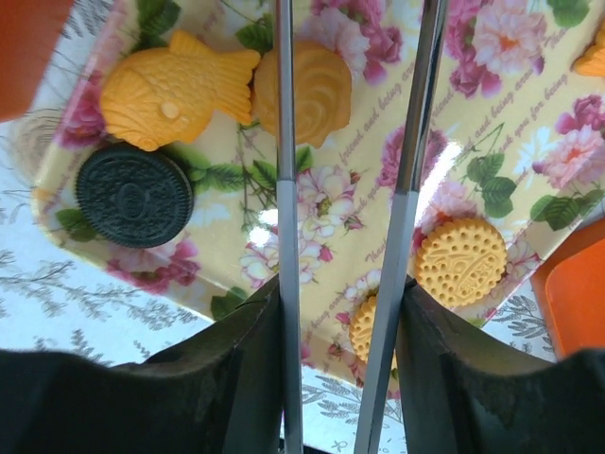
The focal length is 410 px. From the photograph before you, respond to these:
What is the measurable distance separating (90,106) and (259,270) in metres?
0.10

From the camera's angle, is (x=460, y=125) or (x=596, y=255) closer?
(x=460, y=125)

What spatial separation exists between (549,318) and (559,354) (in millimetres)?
31

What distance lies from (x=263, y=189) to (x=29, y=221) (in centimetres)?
10.8

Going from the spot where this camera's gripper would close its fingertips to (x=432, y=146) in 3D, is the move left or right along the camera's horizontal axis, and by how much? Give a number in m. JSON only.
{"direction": "right", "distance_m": 0.045}

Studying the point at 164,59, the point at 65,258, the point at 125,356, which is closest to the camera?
the point at 164,59

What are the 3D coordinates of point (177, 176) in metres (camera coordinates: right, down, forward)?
(-0.051, -0.021, 0.176)

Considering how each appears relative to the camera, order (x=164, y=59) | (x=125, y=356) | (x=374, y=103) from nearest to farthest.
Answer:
(x=164, y=59) → (x=374, y=103) → (x=125, y=356)

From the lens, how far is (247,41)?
166mm

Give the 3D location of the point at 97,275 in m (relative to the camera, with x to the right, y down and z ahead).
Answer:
(-0.100, 0.024, 0.211)

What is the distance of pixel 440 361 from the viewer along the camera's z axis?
68 millimetres

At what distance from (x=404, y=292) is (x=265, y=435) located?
0.179 feet

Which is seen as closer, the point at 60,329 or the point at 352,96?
the point at 352,96

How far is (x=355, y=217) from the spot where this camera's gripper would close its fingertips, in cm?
5.5

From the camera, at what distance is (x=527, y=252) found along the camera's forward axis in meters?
0.20

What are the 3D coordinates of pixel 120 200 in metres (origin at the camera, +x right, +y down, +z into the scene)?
(-0.075, -0.011, 0.179)

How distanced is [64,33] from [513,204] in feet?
0.69

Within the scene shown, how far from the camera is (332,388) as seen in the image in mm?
244

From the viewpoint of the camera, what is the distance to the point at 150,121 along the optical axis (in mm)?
162

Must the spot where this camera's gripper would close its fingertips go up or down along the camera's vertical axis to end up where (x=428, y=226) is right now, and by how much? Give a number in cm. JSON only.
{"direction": "up", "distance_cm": 2.0}

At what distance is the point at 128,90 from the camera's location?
0.16 meters

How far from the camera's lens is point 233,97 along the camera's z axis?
16.5cm

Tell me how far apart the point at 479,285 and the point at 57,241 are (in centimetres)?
19.8

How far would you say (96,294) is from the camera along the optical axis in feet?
0.70

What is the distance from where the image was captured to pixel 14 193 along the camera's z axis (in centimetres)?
19.3

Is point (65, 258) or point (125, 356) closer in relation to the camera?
point (65, 258)

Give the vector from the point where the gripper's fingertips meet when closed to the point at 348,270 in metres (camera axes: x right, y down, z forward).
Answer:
(0.009, 0.003, 0.060)
